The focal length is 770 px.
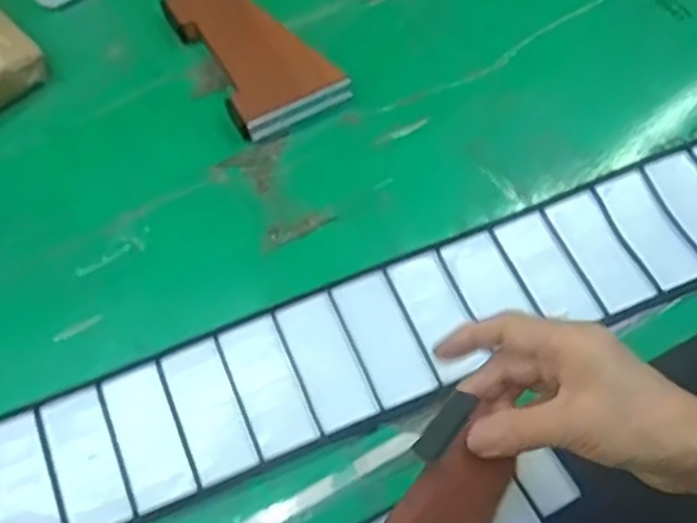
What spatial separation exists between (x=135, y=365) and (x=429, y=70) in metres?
0.297

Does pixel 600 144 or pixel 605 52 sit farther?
pixel 605 52

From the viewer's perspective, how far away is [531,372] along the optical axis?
1.175ft

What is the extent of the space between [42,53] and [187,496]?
365 mm

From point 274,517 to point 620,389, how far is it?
207 mm

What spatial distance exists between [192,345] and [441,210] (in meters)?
0.183

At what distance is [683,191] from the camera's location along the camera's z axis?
0.493 m

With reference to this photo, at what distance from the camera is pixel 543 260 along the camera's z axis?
0.480 m

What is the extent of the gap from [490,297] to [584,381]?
150 millimetres

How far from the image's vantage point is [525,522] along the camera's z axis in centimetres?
39.4

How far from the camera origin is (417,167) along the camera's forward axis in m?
0.543

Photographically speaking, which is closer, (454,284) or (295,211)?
(454,284)

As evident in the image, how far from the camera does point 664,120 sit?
529 mm

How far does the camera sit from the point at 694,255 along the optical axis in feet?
1.530

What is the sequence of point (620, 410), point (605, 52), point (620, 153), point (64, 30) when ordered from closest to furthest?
point (620, 410) < point (620, 153) < point (605, 52) < point (64, 30)

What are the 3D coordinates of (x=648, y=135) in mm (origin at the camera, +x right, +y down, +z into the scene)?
(206, -84, 525)

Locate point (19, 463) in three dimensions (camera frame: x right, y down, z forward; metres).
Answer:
(-0.188, 0.118, 0.450)

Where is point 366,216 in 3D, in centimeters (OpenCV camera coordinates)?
(1.4, -2.8, 52.4)

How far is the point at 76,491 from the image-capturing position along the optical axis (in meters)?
0.434

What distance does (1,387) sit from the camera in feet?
1.589

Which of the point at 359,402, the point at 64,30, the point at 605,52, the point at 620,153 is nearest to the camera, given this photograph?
the point at 359,402

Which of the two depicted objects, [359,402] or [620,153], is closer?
[359,402]

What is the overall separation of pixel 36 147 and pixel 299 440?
304mm
